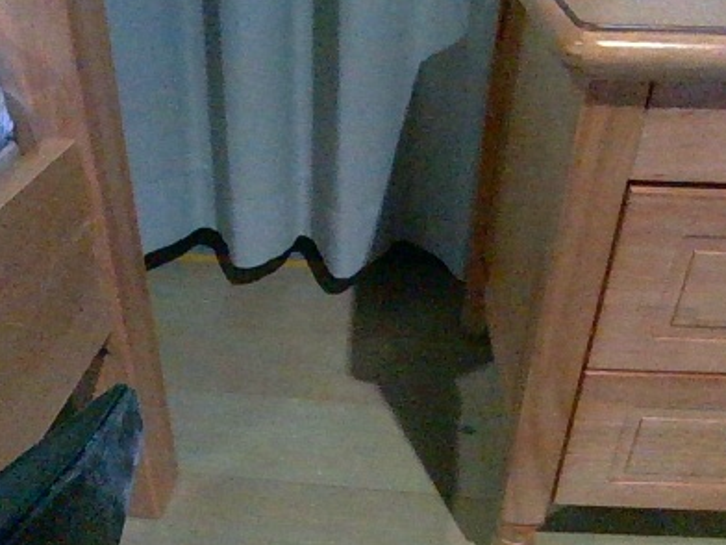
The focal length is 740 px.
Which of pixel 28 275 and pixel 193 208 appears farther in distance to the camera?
pixel 193 208

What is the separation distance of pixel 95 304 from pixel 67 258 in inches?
2.42

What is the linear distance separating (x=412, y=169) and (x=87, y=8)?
1.846ft

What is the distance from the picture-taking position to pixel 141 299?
612mm

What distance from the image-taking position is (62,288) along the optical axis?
1.598 ft

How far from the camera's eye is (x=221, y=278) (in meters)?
1.04

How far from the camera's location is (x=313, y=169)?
3.206ft

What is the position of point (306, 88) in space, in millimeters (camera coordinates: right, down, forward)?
(-70, -229, 915)

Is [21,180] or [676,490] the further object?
[676,490]

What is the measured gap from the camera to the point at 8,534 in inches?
2.83

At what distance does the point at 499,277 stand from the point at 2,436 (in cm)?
42.7

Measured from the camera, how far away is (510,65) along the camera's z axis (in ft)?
2.28

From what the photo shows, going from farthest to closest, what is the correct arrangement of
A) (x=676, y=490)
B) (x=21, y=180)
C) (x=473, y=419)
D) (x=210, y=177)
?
(x=210, y=177) > (x=473, y=419) > (x=676, y=490) > (x=21, y=180)

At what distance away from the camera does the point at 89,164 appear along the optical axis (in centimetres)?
50.1

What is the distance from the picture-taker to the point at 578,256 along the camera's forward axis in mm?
454

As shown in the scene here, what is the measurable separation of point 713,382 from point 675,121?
0.20 meters

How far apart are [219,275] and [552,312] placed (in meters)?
0.66

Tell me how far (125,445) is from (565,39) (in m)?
0.36

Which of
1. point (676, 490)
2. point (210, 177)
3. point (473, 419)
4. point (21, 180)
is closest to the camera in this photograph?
point (21, 180)

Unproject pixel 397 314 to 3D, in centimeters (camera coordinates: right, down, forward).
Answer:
(4.5, 5.5, 98.7)

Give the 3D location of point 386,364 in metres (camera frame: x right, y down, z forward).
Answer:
(0.028, 0.111, 0.898)

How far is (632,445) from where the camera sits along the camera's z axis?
55.5 centimetres

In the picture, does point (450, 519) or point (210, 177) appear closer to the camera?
point (450, 519)
